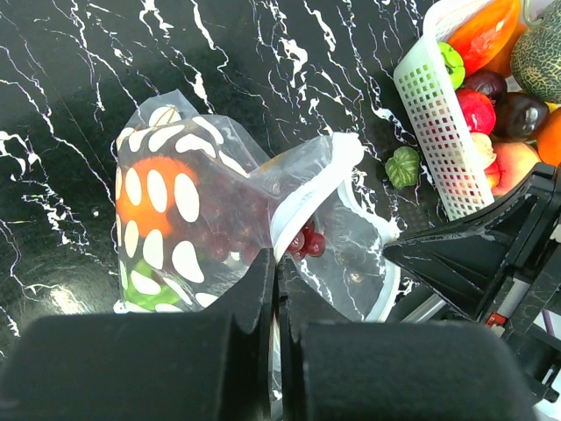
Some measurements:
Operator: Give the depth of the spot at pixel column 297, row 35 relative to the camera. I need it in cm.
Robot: about 40.8 cm
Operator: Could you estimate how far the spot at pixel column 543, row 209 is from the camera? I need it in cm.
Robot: about 18.0 cm
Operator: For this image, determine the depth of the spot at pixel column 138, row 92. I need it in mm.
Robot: about 348 mm
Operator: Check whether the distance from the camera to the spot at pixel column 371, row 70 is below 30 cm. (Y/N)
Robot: N
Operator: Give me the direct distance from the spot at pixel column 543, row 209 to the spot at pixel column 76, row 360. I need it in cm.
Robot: about 21.8 cm
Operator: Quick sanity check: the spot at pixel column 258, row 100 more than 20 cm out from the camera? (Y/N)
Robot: Y
